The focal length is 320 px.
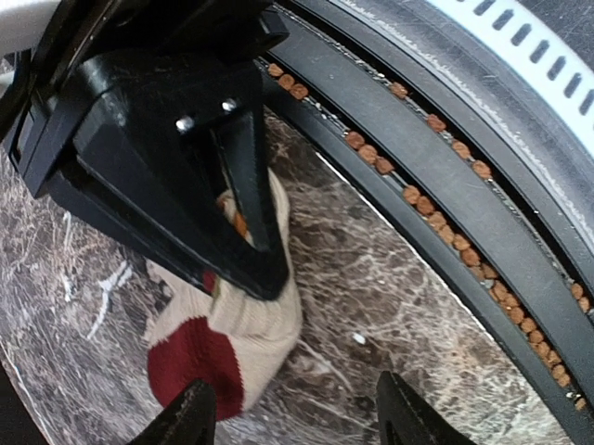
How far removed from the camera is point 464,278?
0.114 meters

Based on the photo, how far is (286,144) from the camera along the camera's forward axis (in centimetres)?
13.4

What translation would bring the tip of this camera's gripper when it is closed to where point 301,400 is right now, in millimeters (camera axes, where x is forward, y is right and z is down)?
(40, 3, 28)

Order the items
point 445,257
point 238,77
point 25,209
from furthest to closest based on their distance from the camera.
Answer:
point 25,209 → point 445,257 → point 238,77

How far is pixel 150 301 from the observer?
0.504 feet

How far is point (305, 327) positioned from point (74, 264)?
0.151 metres

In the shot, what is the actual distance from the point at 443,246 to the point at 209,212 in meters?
0.090

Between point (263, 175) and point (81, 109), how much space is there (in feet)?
0.205

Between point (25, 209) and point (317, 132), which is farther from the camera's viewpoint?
point (25, 209)

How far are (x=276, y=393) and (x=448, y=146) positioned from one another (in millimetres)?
133

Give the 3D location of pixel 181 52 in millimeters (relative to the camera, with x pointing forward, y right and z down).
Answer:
(72, -28, -45)

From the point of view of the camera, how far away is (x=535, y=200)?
0.104 meters

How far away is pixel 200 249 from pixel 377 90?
0.315 feet

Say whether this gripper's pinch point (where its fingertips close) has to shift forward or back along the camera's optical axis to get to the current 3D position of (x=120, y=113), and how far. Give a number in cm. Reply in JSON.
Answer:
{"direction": "back", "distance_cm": 3.6}

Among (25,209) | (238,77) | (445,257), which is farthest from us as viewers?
(25,209)

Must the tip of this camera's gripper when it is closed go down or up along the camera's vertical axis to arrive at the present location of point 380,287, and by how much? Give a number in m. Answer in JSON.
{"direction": "up", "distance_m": 0.028}

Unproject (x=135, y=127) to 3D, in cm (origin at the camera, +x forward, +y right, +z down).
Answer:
(6.0, -3.2, -2.0)

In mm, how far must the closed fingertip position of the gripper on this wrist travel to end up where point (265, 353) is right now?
23

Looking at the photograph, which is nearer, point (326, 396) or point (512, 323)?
point (512, 323)

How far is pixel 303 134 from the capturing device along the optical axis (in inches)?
5.19

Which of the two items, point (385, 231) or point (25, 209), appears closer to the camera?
point (385, 231)

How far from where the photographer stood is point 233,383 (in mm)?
113

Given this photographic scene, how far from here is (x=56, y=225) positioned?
0.582 feet

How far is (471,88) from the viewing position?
0.357 feet

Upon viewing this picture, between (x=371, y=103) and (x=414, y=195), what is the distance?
4.2 centimetres

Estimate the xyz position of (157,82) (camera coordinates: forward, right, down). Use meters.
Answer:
(0.064, -0.030, -0.032)

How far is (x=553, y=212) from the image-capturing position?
10.1cm
